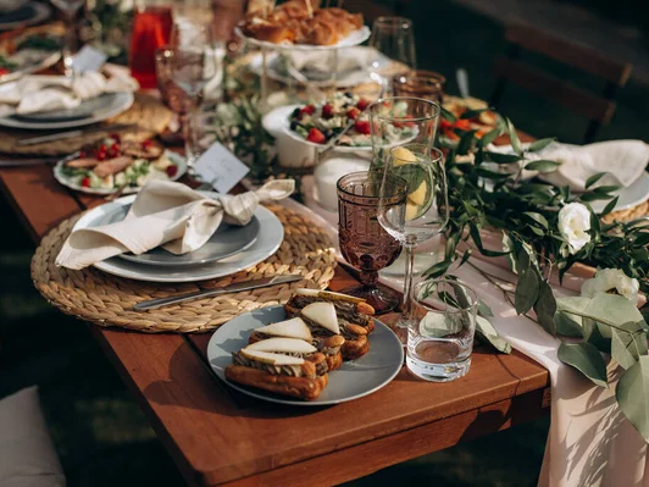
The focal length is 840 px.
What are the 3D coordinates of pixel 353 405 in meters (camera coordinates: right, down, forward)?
(0.04, 0.20, 1.05)

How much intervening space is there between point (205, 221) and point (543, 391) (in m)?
0.59

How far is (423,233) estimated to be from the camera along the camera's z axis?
3.81ft

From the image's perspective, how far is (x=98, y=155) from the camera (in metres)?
1.79

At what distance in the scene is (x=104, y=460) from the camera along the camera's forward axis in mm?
2207

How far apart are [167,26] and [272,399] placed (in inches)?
63.2

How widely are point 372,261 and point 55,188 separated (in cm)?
80

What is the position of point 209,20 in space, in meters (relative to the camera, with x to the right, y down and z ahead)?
(-0.36, -0.69, 2.60)

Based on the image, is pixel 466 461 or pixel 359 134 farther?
pixel 466 461

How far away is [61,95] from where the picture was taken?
200 centimetres

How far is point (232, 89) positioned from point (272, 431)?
1424mm

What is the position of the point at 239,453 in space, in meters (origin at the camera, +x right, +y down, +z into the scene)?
(-0.10, 0.24, 0.96)

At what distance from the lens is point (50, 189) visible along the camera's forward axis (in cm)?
172

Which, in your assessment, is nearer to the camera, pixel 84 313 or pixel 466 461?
pixel 84 313

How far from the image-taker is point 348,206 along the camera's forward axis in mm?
1223

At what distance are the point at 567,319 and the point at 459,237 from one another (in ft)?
0.71

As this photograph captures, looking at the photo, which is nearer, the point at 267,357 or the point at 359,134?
the point at 267,357

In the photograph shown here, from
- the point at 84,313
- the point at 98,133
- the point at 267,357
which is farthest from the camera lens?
the point at 98,133

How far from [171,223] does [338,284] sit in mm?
289

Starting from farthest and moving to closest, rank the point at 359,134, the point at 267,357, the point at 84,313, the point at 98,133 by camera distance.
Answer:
the point at 98,133 > the point at 359,134 > the point at 84,313 > the point at 267,357

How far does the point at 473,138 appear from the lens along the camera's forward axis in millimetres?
1693

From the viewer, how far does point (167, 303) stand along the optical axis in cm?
125

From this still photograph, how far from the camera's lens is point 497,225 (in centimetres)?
141
